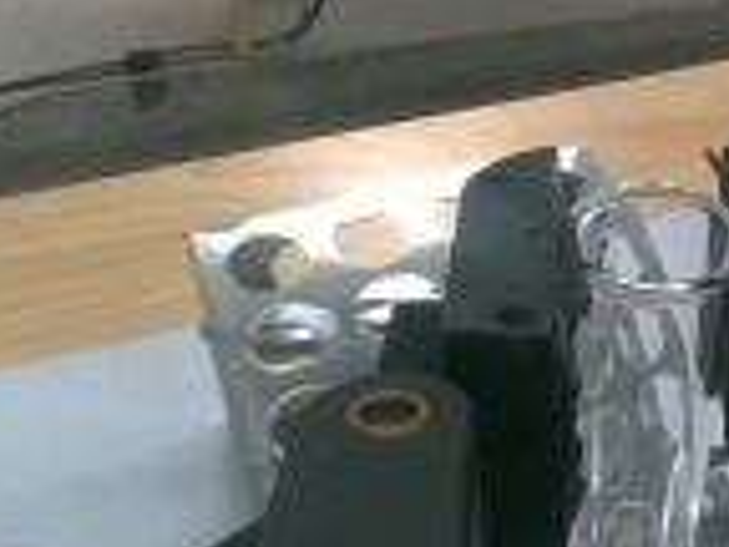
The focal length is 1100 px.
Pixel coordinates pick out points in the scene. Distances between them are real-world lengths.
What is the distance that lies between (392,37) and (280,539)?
161.9cm

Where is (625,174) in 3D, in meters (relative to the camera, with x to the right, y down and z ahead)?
(0.100, -0.038, 0.409)

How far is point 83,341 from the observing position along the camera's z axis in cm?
36.4

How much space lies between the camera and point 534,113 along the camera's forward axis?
438mm

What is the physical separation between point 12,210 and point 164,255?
6.2 cm

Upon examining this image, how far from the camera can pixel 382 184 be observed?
412 mm

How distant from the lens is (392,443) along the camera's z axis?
0.236ft

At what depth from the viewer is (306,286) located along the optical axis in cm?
24.7

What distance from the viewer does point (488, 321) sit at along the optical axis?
0.082 metres

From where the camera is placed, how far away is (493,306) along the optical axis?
84 millimetres

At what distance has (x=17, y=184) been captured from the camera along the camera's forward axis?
4.712 ft

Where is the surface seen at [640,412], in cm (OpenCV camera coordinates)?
(2.6, 1.3, 10.0)

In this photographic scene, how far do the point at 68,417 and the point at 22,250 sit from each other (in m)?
0.099

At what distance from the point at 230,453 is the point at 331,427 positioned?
238 mm

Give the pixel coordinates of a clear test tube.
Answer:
(635, 458)
